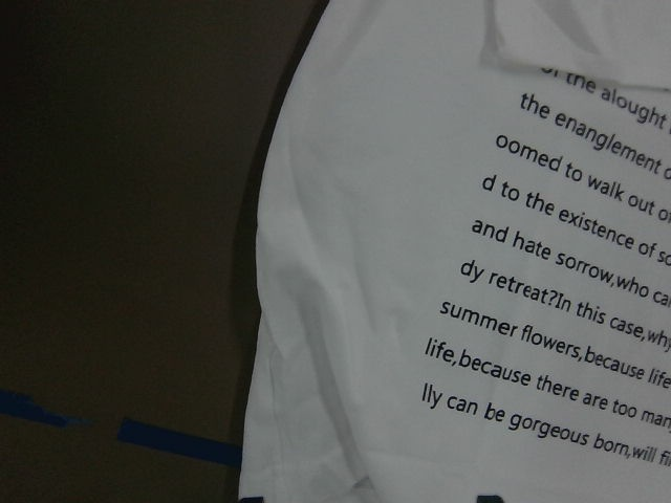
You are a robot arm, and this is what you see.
Camera distance of point [173, 341]? Report lengths in inches. Around 8.9 inches.
Point [619, 461] to point [30, 457], how far? Report lengths in inches. Around 12.4 inches.
How much is the distance from point [244, 167] to point [173, 341]? Report lengths in inches. Around 3.4 inches.
What distance separates point [359, 24] from the camera? Report lengths in inches. Around 9.2 inches.
distance camera point [535, 270]
Report lengths in inches. Around 10.6 inches.
How far does the camera sit from point [619, 461]? Report lengths in inches. Around 11.5 inches.
Please tell me the depth of point [30, 457] as seen from the camera. Report lengths in inches. Around 8.4 inches.
